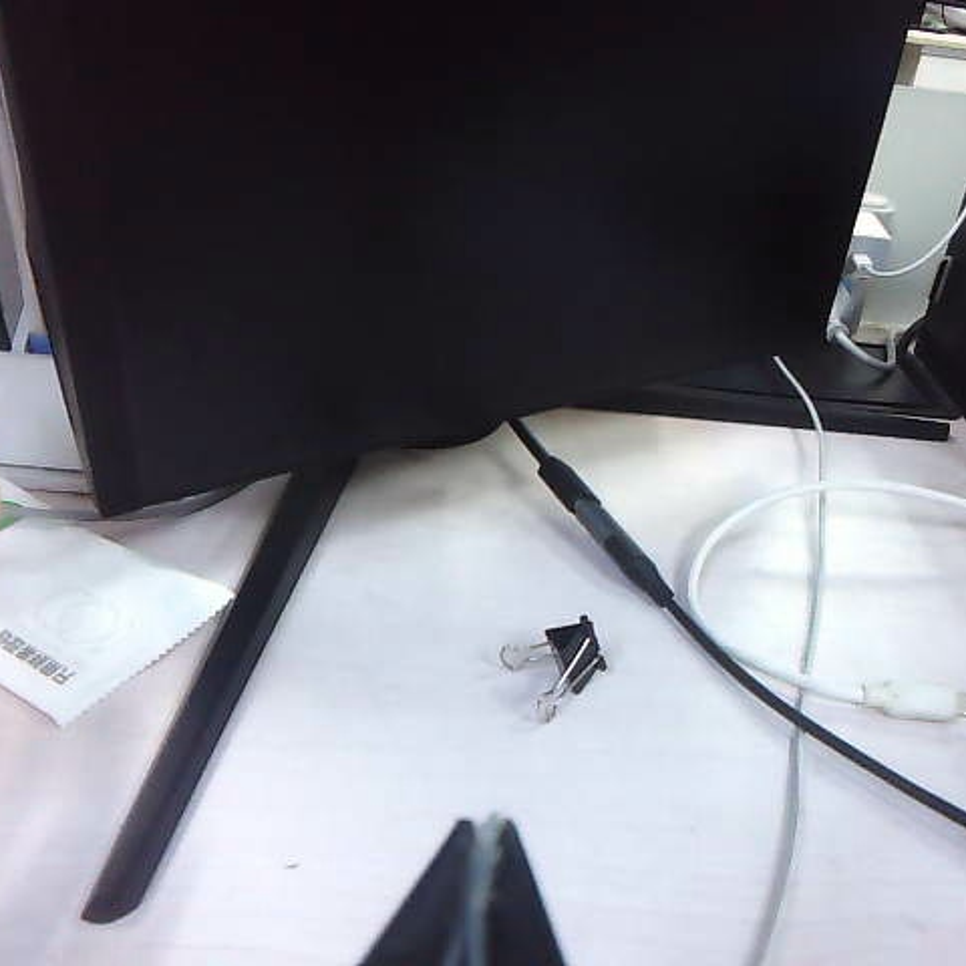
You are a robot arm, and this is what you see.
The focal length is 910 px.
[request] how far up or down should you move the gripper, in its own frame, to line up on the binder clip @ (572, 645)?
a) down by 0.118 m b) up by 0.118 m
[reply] a
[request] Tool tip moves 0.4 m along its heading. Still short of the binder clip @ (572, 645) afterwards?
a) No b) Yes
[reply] a
